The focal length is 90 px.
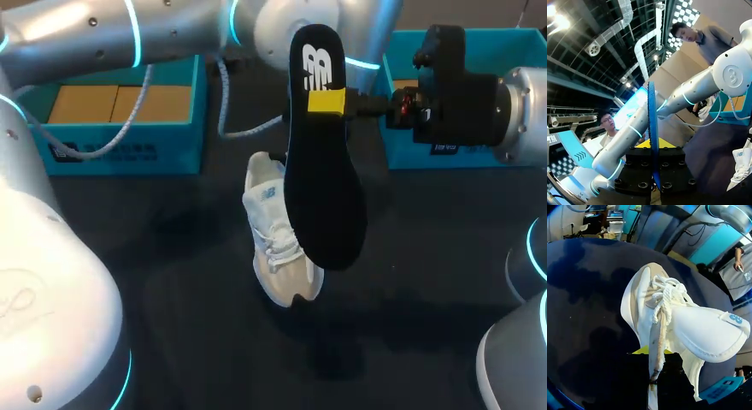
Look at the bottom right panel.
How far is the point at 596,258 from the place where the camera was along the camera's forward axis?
26.5cm

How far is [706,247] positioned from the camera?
1584 mm

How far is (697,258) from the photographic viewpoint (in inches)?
77.97

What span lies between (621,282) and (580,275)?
154 millimetres

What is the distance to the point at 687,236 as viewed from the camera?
4.926 ft

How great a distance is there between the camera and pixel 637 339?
215mm

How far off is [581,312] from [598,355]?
0.119 meters

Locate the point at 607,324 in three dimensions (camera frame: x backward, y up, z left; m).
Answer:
(-0.207, -0.043, 0.106)

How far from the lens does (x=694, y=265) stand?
2.173 m

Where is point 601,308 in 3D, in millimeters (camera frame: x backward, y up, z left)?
(-216, -3, 129)

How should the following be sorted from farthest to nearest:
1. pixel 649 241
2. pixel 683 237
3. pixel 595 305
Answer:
pixel 683 237
pixel 649 241
pixel 595 305

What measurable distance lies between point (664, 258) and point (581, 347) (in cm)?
47.3

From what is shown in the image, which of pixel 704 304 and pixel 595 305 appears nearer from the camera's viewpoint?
pixel 595 305

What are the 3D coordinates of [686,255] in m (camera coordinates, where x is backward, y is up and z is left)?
(-2.032, 1.428, -0.978)

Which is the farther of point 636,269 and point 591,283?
point 636,269

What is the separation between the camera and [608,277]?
0.255m

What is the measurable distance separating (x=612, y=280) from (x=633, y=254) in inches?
6.42

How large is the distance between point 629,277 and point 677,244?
2.252 metres

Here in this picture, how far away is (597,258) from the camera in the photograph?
0.266m

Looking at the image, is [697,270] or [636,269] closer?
[636,269]

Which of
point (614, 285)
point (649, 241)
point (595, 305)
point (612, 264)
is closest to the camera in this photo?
point (595, 305)

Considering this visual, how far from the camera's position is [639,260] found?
1.080 feet

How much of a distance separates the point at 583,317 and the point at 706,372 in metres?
0.478
